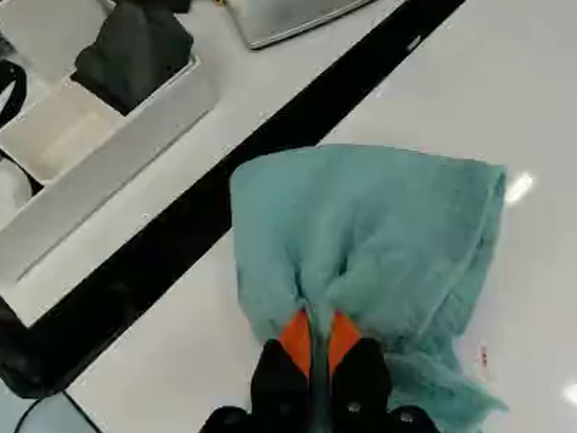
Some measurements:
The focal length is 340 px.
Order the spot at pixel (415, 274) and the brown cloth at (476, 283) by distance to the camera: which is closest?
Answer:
Not visible.
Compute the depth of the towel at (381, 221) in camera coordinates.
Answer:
192 millimetres.
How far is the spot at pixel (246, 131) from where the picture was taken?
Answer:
341 millimetres.
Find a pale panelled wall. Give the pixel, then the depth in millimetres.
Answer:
Pale panelled wall not found.
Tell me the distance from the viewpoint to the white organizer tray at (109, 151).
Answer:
293 millimetres.
